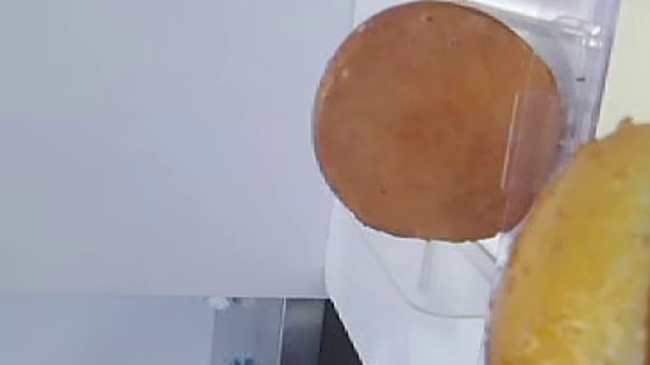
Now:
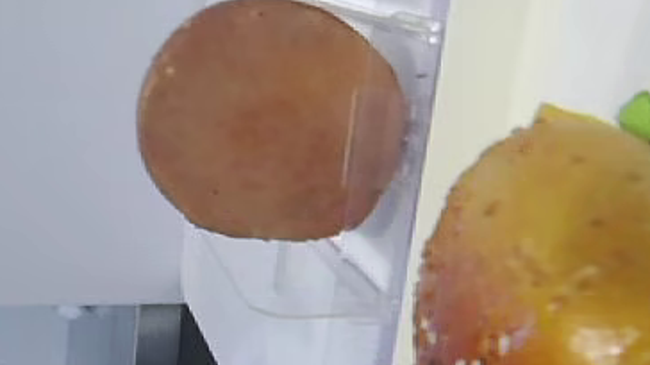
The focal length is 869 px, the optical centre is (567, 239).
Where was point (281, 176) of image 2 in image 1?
[443, 177]
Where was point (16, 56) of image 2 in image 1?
[184, 61]
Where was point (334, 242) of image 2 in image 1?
[484, 243]
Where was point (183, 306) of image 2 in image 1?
[326, 301]
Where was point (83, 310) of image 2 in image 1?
[230, 301]
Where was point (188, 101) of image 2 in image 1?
[360, 104]
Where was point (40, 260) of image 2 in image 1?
[199, 253]
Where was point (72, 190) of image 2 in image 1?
[229, 188]
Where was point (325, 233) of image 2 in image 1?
[483, 234]
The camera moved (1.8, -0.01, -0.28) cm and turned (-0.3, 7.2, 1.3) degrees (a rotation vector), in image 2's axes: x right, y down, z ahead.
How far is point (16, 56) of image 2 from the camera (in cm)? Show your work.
Same point in image 1: (184, 61)
Lens distortion: too large to triangulate
Estimated depth ≈ 66.4 cm
